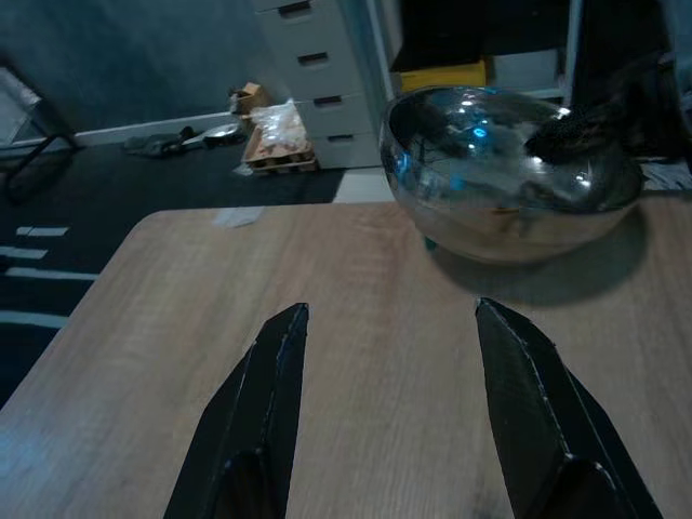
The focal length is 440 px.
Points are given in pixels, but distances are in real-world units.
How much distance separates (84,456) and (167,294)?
0.13 metres

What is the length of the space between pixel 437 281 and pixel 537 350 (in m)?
0.23

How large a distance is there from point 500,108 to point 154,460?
0.37 metres

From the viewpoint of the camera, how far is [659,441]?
21.3cm

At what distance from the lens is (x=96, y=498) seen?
27.5 cm

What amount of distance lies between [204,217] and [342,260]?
0.17 meters

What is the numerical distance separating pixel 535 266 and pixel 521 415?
23.8cm

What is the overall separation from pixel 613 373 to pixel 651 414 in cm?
2.5

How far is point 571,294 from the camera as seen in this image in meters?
0.27

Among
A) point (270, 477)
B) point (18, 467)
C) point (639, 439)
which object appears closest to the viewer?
point (270, 477)

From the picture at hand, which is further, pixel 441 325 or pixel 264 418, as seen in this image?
pixel 441 325

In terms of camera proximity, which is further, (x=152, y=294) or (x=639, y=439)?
(x=152, y=294)

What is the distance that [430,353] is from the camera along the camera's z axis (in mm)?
274

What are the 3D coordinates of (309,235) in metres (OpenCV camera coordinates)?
(-0.034, -0.020, 0.378)

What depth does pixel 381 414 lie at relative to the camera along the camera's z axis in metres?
0.26

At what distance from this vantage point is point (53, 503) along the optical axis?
0.28 metres

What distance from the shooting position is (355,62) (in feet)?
4.24

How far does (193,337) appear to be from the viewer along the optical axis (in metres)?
0.34

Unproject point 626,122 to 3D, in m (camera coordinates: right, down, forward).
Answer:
(0.177, -0.087, 0.281)

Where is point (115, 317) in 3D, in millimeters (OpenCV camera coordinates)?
(-202, 51, 380)

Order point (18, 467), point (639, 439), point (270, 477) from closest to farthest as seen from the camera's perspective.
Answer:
point (270, 477) → point (639, 439) → point (18, 467)

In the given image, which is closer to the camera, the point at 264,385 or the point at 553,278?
the point at 264,385

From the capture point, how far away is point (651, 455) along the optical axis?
0.21 metres
